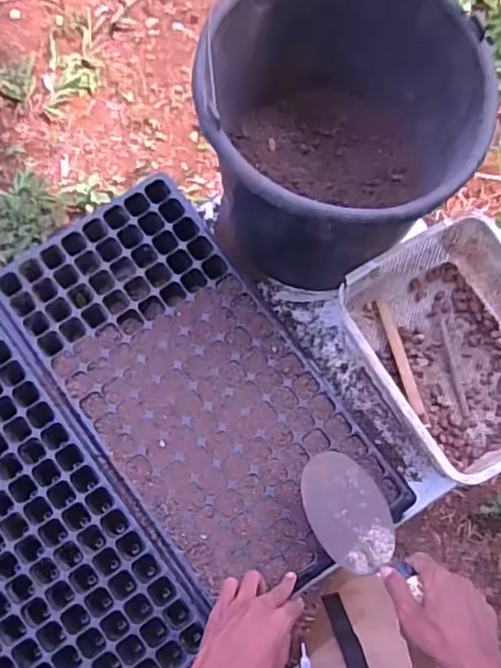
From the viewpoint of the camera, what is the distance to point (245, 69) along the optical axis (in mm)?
792

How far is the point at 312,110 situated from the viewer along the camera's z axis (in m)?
0.868

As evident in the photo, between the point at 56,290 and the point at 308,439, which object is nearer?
the point at 308,439

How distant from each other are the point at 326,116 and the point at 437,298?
0.901 ft

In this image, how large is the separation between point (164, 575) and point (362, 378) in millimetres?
355

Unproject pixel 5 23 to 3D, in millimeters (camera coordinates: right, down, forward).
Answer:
(-679, -802, 1889)

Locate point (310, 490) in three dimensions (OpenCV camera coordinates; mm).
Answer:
(66, 177, 639)

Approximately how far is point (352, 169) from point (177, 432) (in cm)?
41.2

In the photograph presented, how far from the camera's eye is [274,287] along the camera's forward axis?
83.5 centimetres

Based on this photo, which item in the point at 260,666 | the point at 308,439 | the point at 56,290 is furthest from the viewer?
the point at 56,290

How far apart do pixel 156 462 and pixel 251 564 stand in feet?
0.533

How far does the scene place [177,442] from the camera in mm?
696

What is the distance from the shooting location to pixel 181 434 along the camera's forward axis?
70.0cm

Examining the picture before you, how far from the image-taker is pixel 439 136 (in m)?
0.766

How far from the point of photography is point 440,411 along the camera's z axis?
2.477 ft

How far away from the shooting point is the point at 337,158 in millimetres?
862

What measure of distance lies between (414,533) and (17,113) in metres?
1.530

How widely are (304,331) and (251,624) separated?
406mm

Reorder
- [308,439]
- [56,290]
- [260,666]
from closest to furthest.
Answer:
[260,666]
[308,439]
[56,290]

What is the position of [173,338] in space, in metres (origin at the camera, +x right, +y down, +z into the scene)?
(-0.095, 0.016, 0.751)

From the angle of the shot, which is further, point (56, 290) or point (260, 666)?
point (56, 290)

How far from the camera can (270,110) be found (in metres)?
0.859
